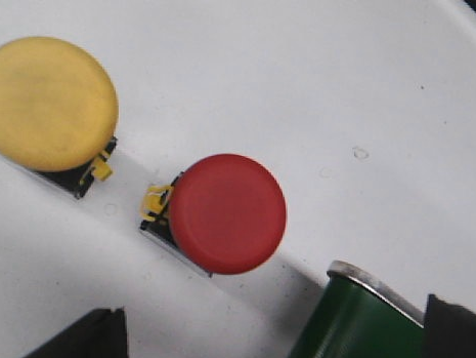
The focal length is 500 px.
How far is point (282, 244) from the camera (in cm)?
24.4
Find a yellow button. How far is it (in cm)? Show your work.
Pixel: (43, 96)
Edge pixels: (16, 161), (74, 45)
Size in pixels = sqrt((74 - 16)^2 + (161 - 45)^2) = 130 px
True size: about 3.8 cm
Depth = focal length * true size / size in pixels = 500 * 3.8 / 130 = 14.6 cm
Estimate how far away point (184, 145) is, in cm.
23.1
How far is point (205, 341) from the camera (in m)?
0.228
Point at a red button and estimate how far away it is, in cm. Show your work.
Pixel: (227, 204)
Edge pixels: (185, 172), (269, 256)
Size in pixels = sqrt((269 - 185)^2 + (256 - 172)^2) = 119 px
True size: about 3.8 cm
Depth = focal length * true size / size in pixels = 500 * 3.8 / 119 = 16.0 cm
